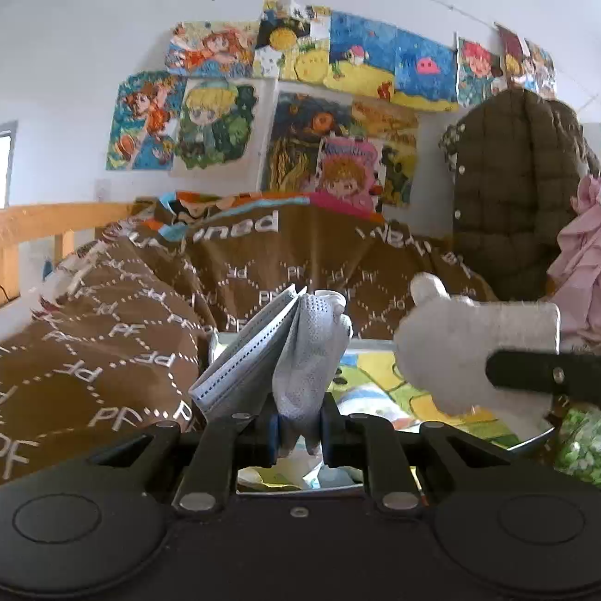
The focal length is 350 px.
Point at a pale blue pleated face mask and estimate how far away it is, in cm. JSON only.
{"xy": [245, 365], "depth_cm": 14.9}
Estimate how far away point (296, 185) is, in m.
1.106
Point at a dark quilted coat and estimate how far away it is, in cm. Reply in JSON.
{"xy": [518, 185], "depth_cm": 75.7}
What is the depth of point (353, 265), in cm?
65.2
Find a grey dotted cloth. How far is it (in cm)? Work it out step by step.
Location: (315, 352)
Endpoints: (276, 365), (330, 380)
Size in pixels = sqrt((330 - 276)^2 + (380 - 365)^2) = 56 px
True size: about 2.4 cm
Distance = focal length * true size / size in pixels = 350 * 2.4 / 56 = 15.0 cm
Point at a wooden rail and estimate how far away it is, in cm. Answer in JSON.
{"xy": [9, 227], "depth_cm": 34.4}
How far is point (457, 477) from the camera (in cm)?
6.4
